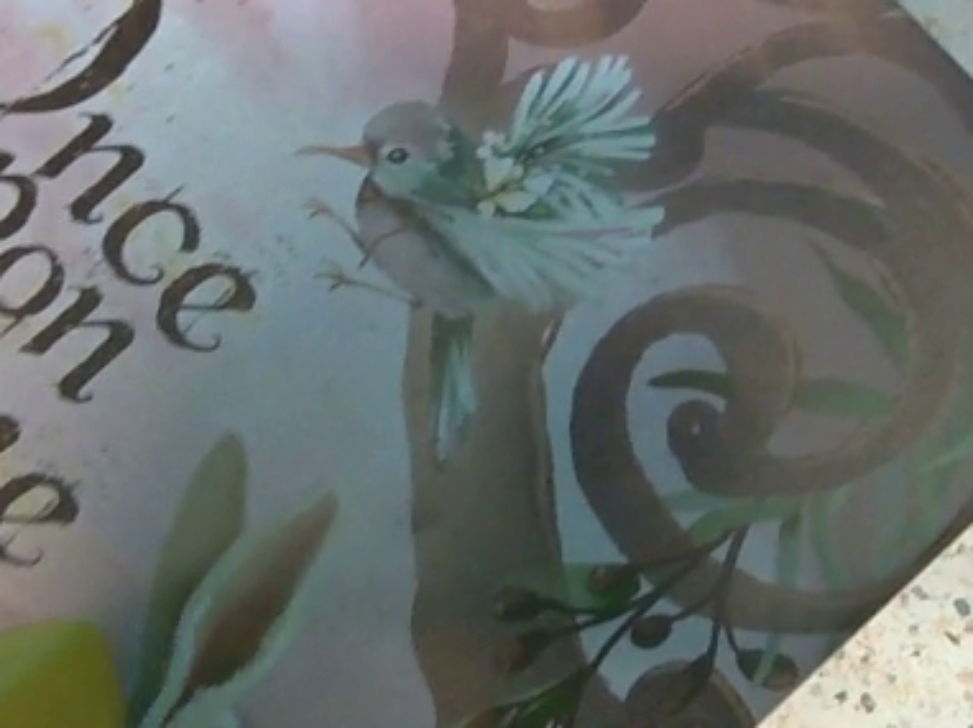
how far do the fingers have to go forward to get to the box lid at [532, 187]
Answer: Around 0.032 m
how far should the hand go to the side and up or down to be in front of the box lid at [532, 187]
Answer: Left by 0.007 m, up by 0.036 m
